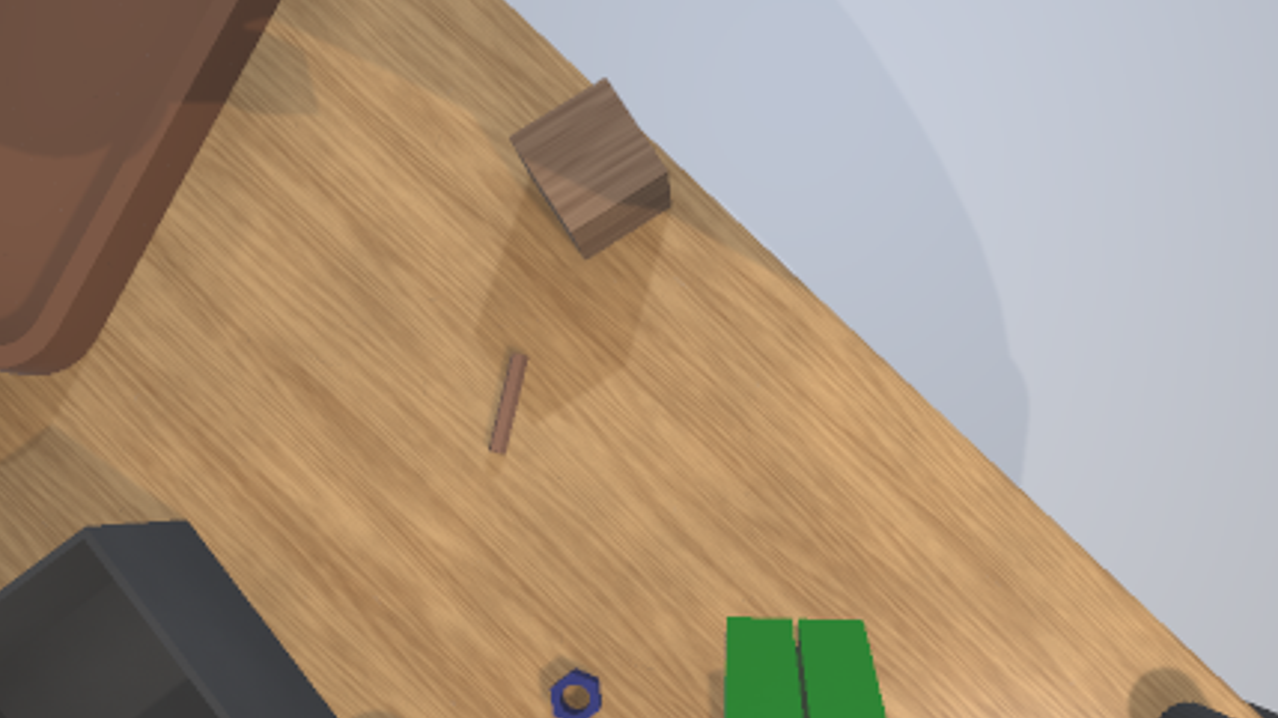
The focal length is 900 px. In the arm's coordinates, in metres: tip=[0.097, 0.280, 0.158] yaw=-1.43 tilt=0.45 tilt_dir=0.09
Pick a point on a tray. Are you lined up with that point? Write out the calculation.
Tray: at (13, 111)
Where the gripper would land: (733, 547)
Gap right in the image ~ -0.261 m
Gap up in the image ~ 0.149 m
Image right, in the arm's axes = (cos(yaw), sin(yaw)) = (cos(-1.43), sin(-1.43)) = (0.140, -0.990)
Image up, in the arm's axes = (-sin(yaw), cos(yaw)) = (0.990, 0.140)
Move = gap right * image right + gap up * image up = -0.261 * (0.140, -0.990) + 0.149 * (0.990, 0.140) = (0.111, 0.279) m
Goal = tip + move = (0.097, 0.280) + (0.111, 0.279) = (0.208, 0.559) m
Distance to move = sqrt(0.111**2 + 0.279**2) = 0.300 m
Lined up (within 0.02 m)? 0.300 >= 0.02, so no
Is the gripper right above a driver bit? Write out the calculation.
Driver bit: at (507, 403)
Where the gripper would land: (733, 547)
Gap right in the image ~ -0.081 m
Gap up in the image ~ 0.049 m
Image right, in the arm's axes = (cos(yaw), sin(yaw)) = (cos(-1.43), sin(-1.43)) = (0.140, -0.990)
Image up, in the arm's axes = (-sin(yaw), cos(yaw)) = (0.990, 0.140)
Move = gap right * image right + gap up * image up = -0.081 * (0.140, -0.990) + 0.049 * (0.990, 0.140) = (0.037, 0.087) m
Goal = tip + move = (0.097, 0.280) + (0.037, 0.087) = (0.134, 0.367) m
Distance to move = sqrt(0.037**2 + 0.087**2) = 0.095 m
Lined up (within 0.02 m)? 0.095 >= 0.02, so no
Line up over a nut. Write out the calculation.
Nut: at (564, 707)
Where the gripper would land: (733, 547)
Gap right in the image ~ -0.057 m
Gap up in the image ~ -0.056 m
Image right, in the arm's axes = (cos(yaw), sin(yaw)) = (cos(-1.43), sin(-1.43)) = (0.140, -0.990)
Image up, in the arm's axes = (-sin(yaw), cos(yaw)) = (0.990, 0.140)
Move = gap right * image right + gap up * image up = -0.057 * (0.140, -0.990) + (-0.056) * (0.990, 0.140) = (-0.063, 0.049) m
Goal = tip + move = (0.097, 0.280) + (-0.063, 0.049) = (0.034, 0.329) m
Distance to move = sqrt((-0.063)**2 + 0.049**2) = 0.080 m
Lined up before moving (within 0.02 m)? 0.080 >= 0.02, so no
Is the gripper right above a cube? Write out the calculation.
Cube: at (594, 168)
Where the gripper would land: (733, 547)
Gap right in the image ~ -0.049 m
Gap up in the image ~ 0.124 m
Image right, in the arm's axes = (cos(yaw), sin(yaw)) = (cos(-1.43), sin(-1.43)) = (0.140, -0.990)
Image up, in the arm's axes = (-sin(yaw), cos(yaw)) = (0.990, 0.140)
Move = gap right * image right + gap up * image up = -0.049 * (0.140, -0.990) + 0.124 * (0.990, 0.140) = (0.116, 0.066) m
Goal = tip + move = (0.097, 0.280) + (0.116, 0.066) = (0.213, 0.346) m
Distance to move = sqrt(0.116**2 + 0.066**2) = 0.133 m
Lined up (within 0.02 m)? 0.133 >= 0.02, so no
